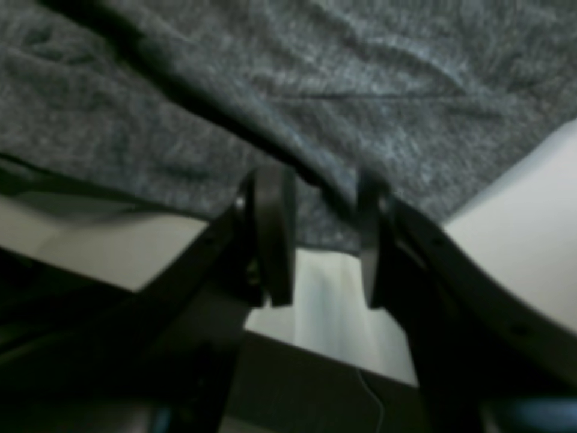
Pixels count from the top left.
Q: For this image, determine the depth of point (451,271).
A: approximately 65 mm
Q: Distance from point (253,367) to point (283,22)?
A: approximately 154 mm
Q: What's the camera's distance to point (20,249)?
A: approximately 153 mm
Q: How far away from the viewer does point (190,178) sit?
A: approximately 151 mm
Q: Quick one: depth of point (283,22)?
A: approximately 151 mm
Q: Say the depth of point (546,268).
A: approximately 147 mm
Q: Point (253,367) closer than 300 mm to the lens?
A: yes
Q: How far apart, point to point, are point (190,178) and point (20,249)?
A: approximately 77 mm
